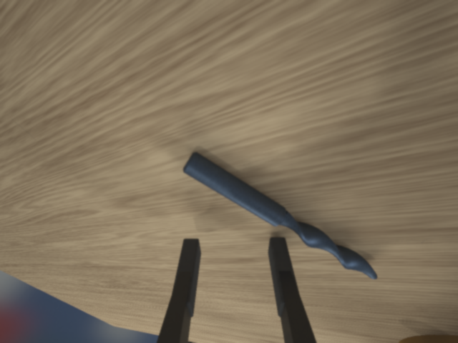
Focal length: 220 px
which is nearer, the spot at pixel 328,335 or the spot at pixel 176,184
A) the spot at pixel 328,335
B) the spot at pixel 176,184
B)
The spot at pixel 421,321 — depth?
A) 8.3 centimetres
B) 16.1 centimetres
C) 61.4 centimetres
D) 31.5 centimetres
B)
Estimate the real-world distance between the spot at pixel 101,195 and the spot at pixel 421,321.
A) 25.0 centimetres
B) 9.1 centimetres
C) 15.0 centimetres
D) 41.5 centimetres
A)
